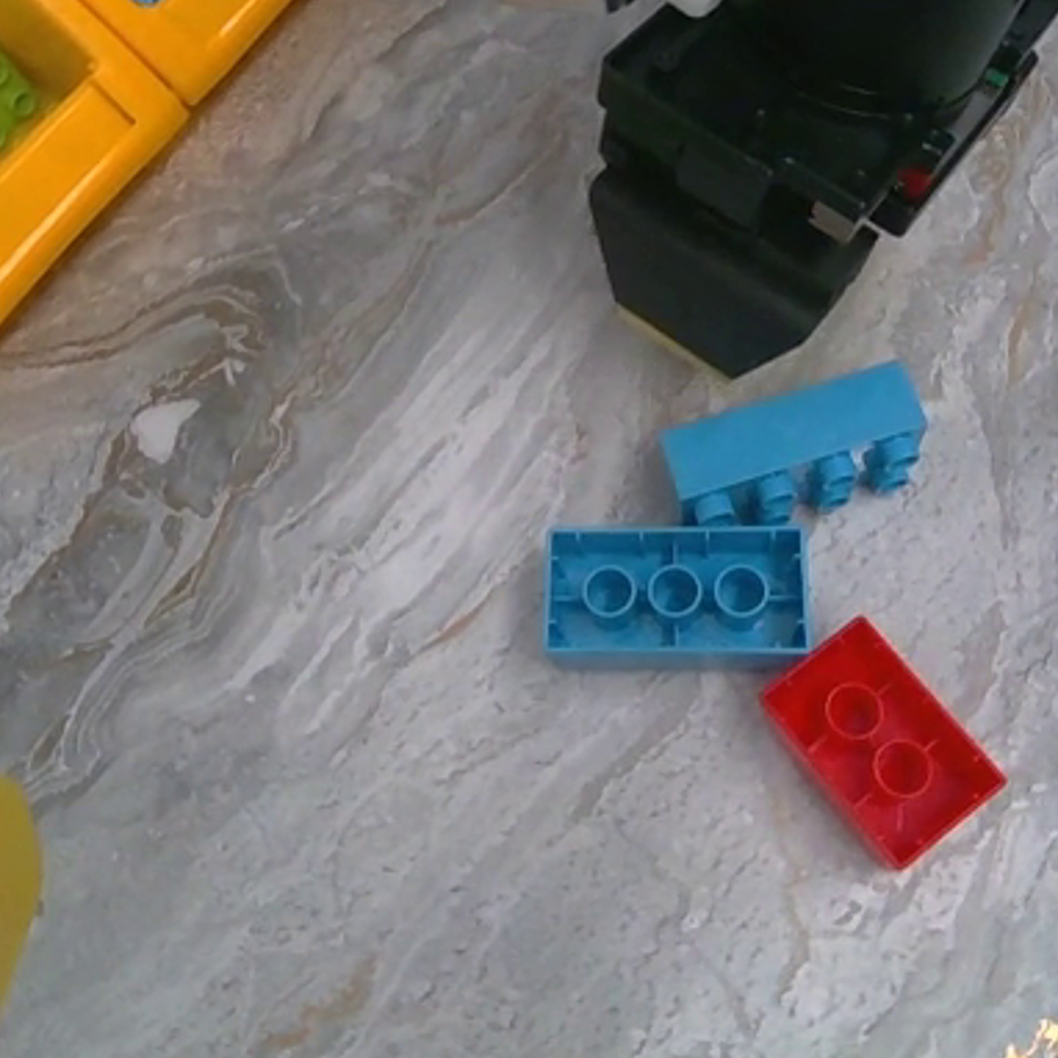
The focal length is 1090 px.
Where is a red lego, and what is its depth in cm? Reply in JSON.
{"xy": [882, 740], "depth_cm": 24.7}
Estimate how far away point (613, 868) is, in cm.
26.2
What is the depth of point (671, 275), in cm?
25.0
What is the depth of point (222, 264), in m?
0.348
